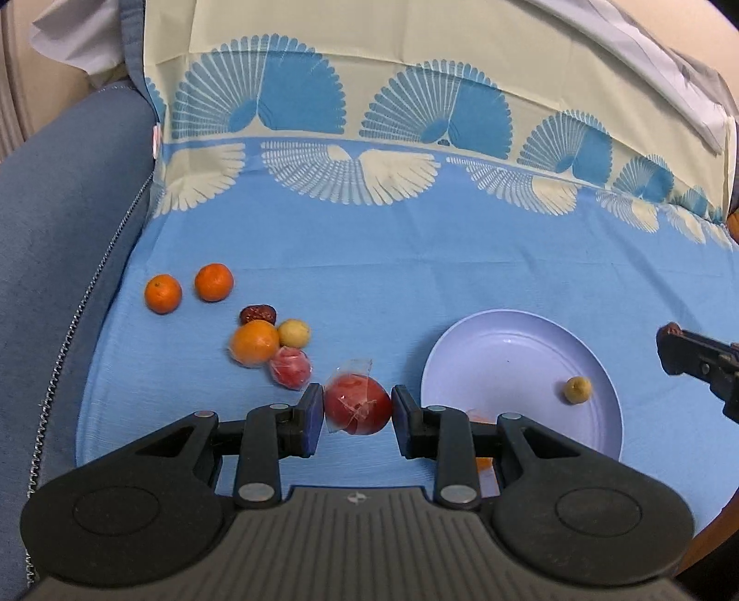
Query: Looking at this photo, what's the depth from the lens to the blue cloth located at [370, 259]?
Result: approx. 379 mm
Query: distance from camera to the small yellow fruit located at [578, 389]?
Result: approx. 265 mm
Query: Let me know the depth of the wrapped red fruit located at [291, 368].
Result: approx. 260 mm
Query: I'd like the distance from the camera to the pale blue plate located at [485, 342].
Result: approx. 312 mm
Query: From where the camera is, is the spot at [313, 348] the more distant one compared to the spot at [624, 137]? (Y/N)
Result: N
